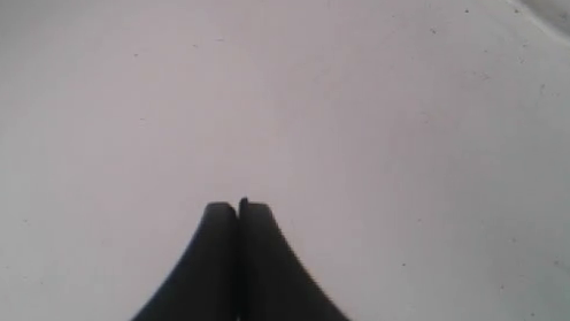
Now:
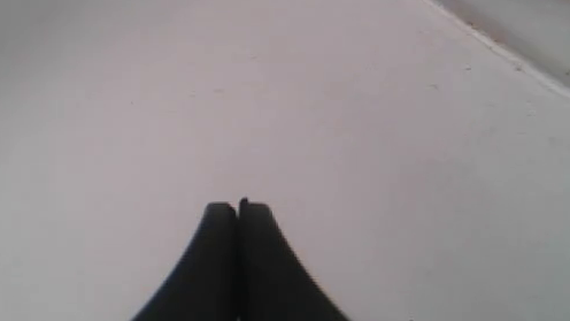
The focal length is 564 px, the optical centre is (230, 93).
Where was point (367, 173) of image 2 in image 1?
[367, 125]
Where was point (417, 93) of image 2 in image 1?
[417, 40]
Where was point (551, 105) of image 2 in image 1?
[545, 52]
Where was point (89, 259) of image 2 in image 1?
[114, 212]
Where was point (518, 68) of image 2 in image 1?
[517, 11]
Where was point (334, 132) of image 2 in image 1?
[336, 83]
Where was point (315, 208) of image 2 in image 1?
[319, 161]
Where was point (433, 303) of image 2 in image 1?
[426, 249]
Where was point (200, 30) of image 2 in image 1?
out of view
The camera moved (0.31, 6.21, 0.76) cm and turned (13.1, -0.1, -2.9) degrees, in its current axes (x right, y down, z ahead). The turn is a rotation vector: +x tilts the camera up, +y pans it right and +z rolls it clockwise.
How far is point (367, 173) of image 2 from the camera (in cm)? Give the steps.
In image 1: (367, 125)
Lens distortion: small
Without the rotation = (367, 125) rotated by (-13.1, 0.1, 2.9) degrees = (369, 266)
Shift in y = 266 - 173 = 93 px
Pixels from centre = 266 - 93 = 173 px
Depth = (focal length * move down - pixels from centre * move ahead) / shift = (564 * 6.21 - 173 * 0.76) / 93 = (3502.44 - 131.48) / 93 = 3370.96 / 93 = 36.2 cm
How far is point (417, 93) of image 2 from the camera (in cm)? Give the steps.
In image 1: (417, 40)
Lens distortion: small
Without the rotation = (417, 40) rotated by (-13.1, 0.1, 2.9) degrees = (419, 179)
Shift in y = 179 - 93 = 86 px
Pixels from centre = 179 - 93 = 86 px
Depth = (focal length * move down - pixels from centre * move ahead) / shift = (564 * 6.21 - 86 * 0.76) / 86 = (3502.44 - 65.36) / 86 = 3437.08 / 86 = 40.0 cm
